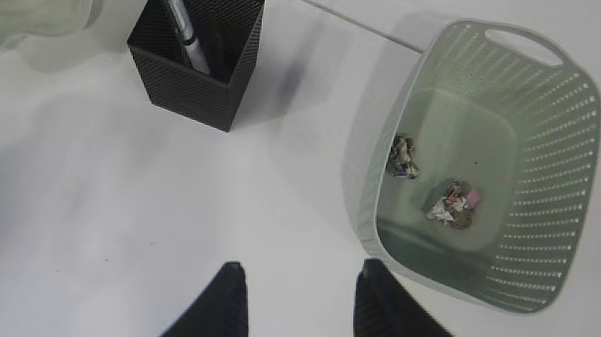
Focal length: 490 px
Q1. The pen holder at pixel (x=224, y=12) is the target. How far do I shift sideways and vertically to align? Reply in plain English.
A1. 0.052 m left and 0.030 m up should do it.

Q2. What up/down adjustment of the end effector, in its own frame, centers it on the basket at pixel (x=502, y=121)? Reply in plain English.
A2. The gripper's vertical error to the basket at pixel (x=502, y=121), expressed in its own frame, is 0.075 m down.

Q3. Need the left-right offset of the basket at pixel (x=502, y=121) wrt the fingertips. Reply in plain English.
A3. Looks like 0.199 m right.

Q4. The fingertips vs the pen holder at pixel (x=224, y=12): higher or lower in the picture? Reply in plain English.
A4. The fingertips are lower in the picture.

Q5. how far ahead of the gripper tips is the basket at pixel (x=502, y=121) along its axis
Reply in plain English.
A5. 0.339 m in the pointing direction.

